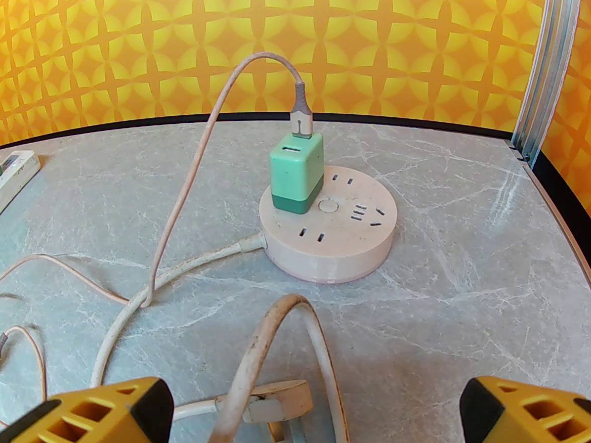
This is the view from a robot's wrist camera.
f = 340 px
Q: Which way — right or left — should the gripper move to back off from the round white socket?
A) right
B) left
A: B)
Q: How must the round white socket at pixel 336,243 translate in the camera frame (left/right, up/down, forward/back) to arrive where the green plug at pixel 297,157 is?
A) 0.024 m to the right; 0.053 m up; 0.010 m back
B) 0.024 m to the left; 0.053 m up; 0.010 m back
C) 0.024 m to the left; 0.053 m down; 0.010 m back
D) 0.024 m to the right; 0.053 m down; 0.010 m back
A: B)
